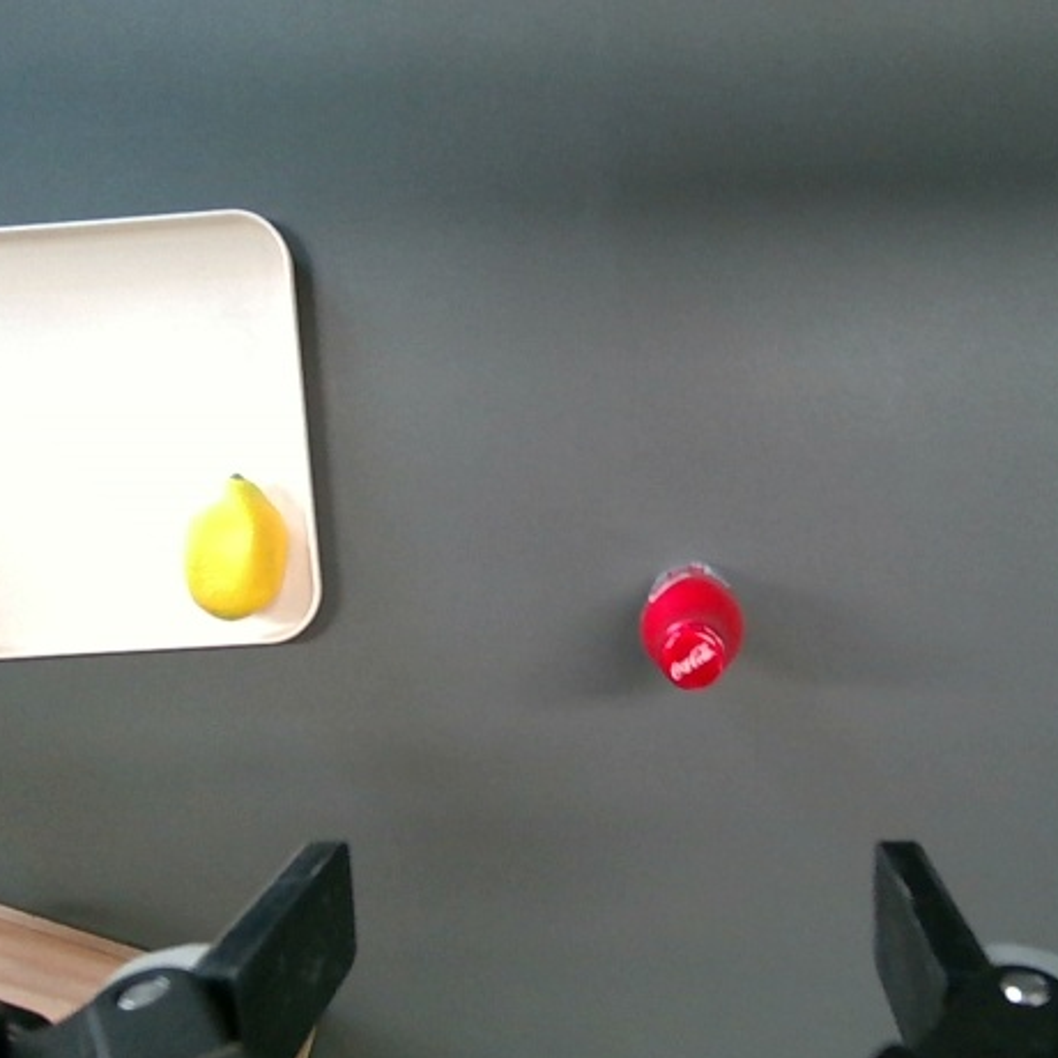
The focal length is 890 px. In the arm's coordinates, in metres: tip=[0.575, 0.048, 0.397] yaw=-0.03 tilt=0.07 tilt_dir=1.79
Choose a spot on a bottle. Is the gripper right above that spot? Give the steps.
Bottle: pixel (691, 626)
Spot straight below the gripper: (653, 620)
Gap right in the picture ≈ 0.019 m
Gap up in the picture ≈ 0.001 m
Picture right, in the arm's axes = (cos(yaw), sin(yaw)) = (cos(-0.03), sin(-0.03)) = (1.000, -0.030)
Picture up, in the arm's axes = (-sin(yaw), cos(yaw)) = (0.030, 1.000)
Move = gap right × picture right + gap up × picture up = 0.019 × (1.000, -0.030) + 0.001 × (0.030, 1.000) = (0.019, 0.000) m
Goal = tip + move = (0.575, 0.048) + (0.019, 0.000) = (0.594, 0.048) m
Distance to move = √(0.019² + 0.000²) = 0.019 m
Lined up (within 0.02 m)? 0.019 < 0.02, so yes
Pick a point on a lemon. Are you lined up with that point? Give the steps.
Lemon: pixel (238, 539)
Spot straight below the gripper: (653, 620)
Gap right in the picture ≈ -0.240 m
Gap up in the picture ≈ 0.044 m
Picture right, in the arm's axes = (cos(yaw), sin(yaw)) = (cos(-0.03), sin(-0.03)) = (1.000, -0.030)
Picture up, in the arm's axes = (-sin(yaw), cos(yaw)) = (0.030, 1.000)
Move = gap right × picture right + gap up × picture up = -0.240 × (1.000, -0.030) + 0.044 × (0.030, 1.000) = (-0.239, 0.051) m
Goal = tip + move = (0.575, 0.048) + (-0.239, 0.051) = (0.336, 0.099) m
Distance to move = √((-0.239)² + 0.051²) = 0.244 m
Lined up (within 0.02 m)? 0.244 ≥ 0.02, so no
